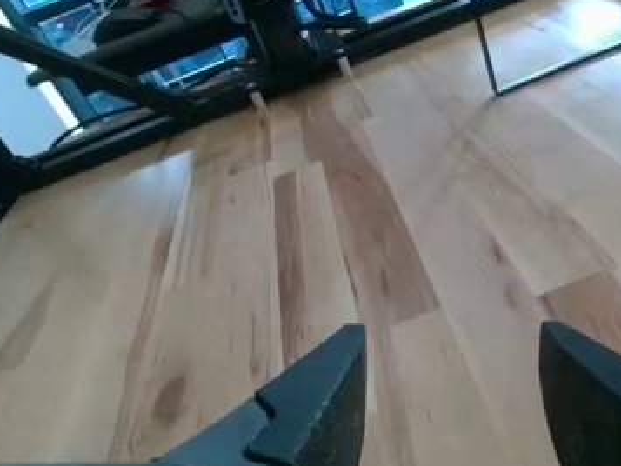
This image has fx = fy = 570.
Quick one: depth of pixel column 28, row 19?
314.8 cm
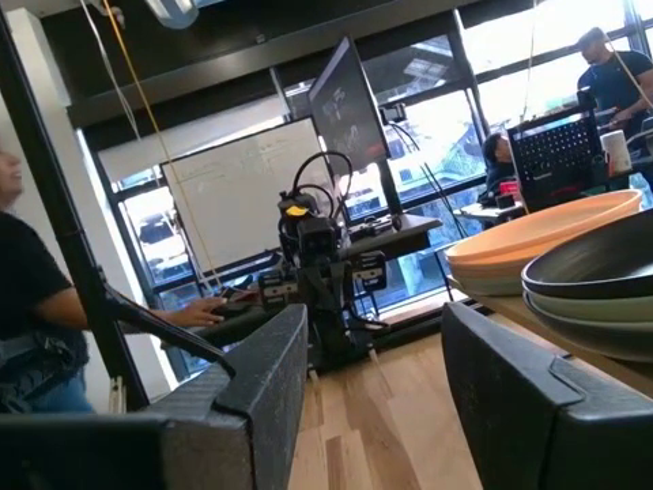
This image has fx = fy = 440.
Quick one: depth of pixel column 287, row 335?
8.5 cm
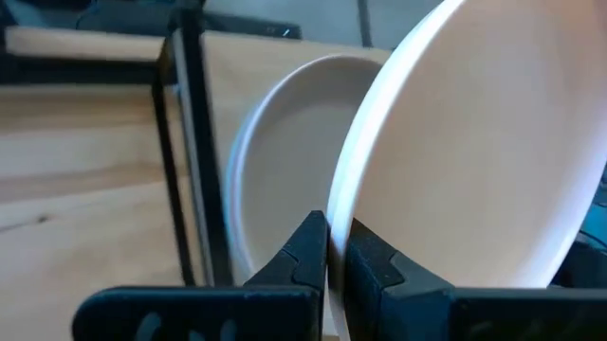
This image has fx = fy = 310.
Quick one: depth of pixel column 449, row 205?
13.8 cm
